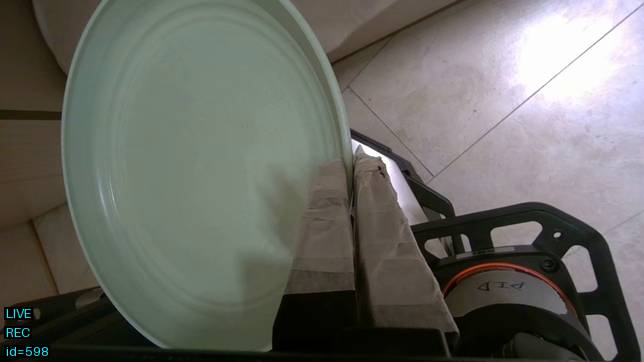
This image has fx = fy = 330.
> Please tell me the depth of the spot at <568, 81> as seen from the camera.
0.689 metres
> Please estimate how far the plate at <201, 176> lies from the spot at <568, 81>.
0.798 metres
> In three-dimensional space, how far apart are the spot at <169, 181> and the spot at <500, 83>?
0.757 metres
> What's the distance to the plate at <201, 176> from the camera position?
0.217 metres
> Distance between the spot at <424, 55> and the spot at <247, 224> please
0.727 metres
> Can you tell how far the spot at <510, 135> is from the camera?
0.745 metres
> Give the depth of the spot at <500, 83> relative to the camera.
0.735 metres
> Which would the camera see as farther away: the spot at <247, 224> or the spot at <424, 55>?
the spot at <424, 55>
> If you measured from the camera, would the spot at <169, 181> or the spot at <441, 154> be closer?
the spot at <169, 181>
